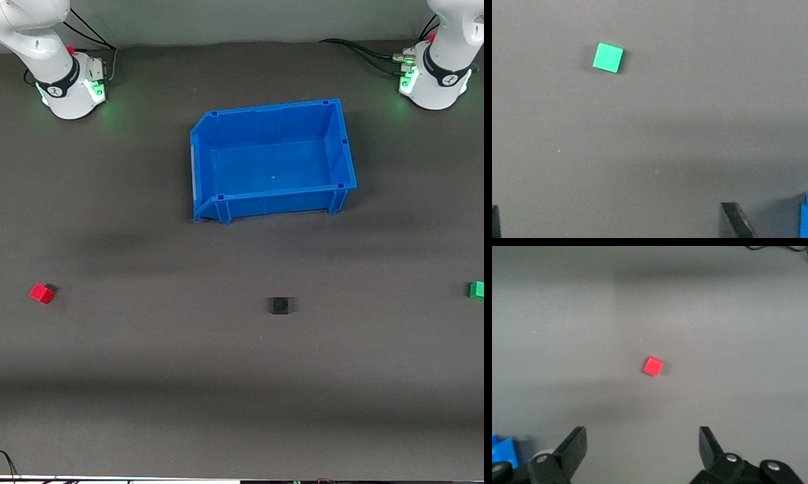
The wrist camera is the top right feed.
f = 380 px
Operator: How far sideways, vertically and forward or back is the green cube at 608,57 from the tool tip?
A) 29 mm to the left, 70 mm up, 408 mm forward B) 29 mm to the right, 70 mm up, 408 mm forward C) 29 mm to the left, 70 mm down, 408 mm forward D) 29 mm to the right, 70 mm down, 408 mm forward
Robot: A)
